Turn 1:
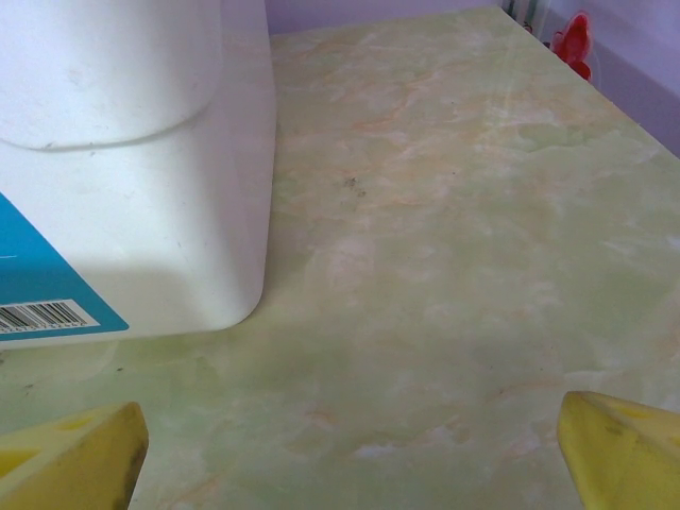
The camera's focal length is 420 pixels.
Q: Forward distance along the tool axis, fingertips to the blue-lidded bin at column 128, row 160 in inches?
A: 1.1 inches
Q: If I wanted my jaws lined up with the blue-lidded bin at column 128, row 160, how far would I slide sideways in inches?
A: left 2.1 inches
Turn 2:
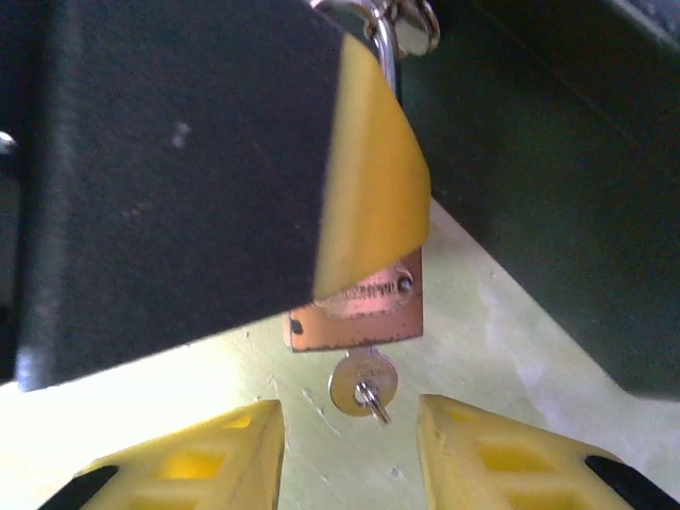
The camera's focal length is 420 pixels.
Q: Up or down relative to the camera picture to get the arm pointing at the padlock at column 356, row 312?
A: up
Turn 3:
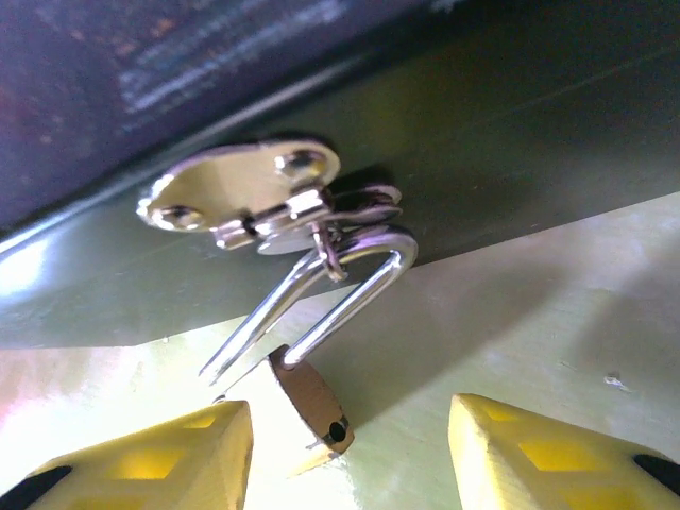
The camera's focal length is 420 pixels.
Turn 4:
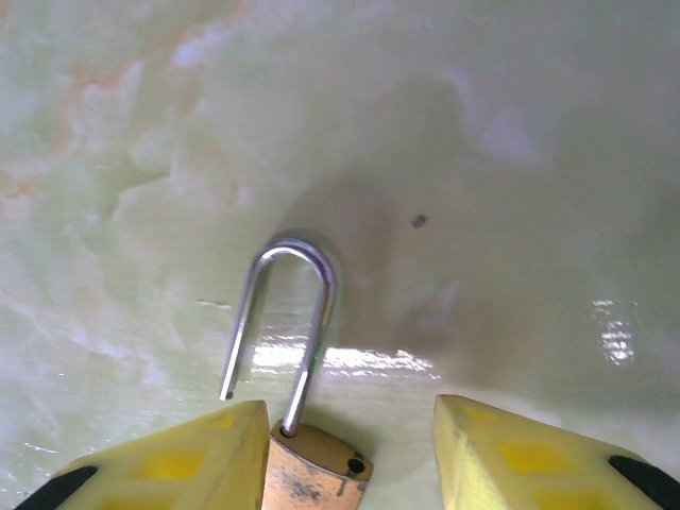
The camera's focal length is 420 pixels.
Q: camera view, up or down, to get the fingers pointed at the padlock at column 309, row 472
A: down
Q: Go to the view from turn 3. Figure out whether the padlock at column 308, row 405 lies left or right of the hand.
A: left
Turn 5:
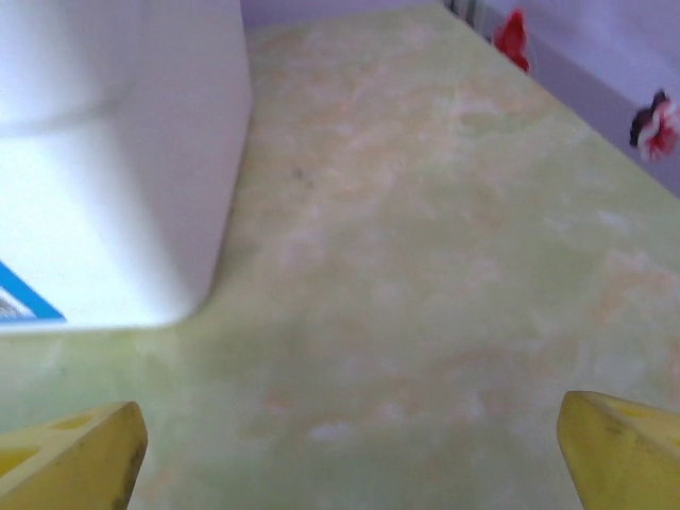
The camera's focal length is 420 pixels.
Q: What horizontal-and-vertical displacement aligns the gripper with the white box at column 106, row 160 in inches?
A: left 2.5 inches and up 2.0 inches
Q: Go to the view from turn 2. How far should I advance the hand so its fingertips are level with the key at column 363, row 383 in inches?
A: 0.4 inches
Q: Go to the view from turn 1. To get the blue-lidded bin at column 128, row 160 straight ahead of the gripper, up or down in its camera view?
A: up
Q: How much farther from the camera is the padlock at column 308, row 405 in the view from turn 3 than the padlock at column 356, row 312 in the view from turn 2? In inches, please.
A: 0.9 inches
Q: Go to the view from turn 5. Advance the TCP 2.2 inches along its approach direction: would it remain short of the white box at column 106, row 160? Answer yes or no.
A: no
